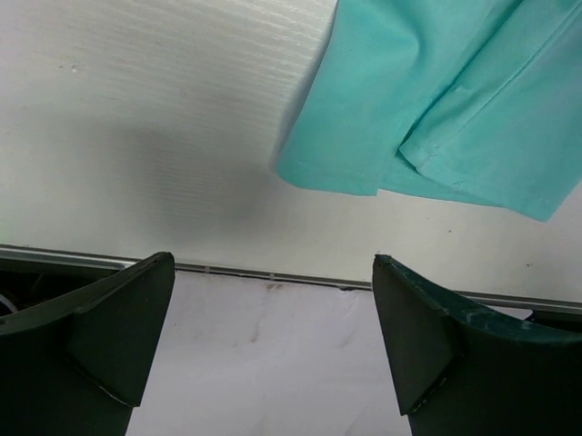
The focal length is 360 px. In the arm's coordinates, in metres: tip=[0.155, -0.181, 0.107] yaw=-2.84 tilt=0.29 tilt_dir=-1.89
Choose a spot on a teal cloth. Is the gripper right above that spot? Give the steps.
Teal cloth: at (446, 99)
Spot straight below the gripper: (250, 156)
Gap right in the image ≈ 0.117 m
Gap up in the image ≈ 0.034 m
Image right, in the arm's axes = (cos(yaw), sin(yaw)) = (cos(-2.84), sin(-2.84)) = (-0.955, -0.297)
Image up, in the arm's axes = (-sin(yaw), cos(yaw)) = (0.297, -0.955)
Move = gap right × image right + gap up × image up = 0.117 × (-0.955, -0.297) + 0.034 × (0.297, -0.955) = (-0.102, -0.067) m
Target = tip + move = (0.155, -0.181) + (-0.102, -0.067) = (0.053, -0.248) m
Length of the move = √((-0.102)² + (-0.067)²) = 0.122 m
Lined up (within 0.02 m)? 0.122 ≥ 0.02, so no
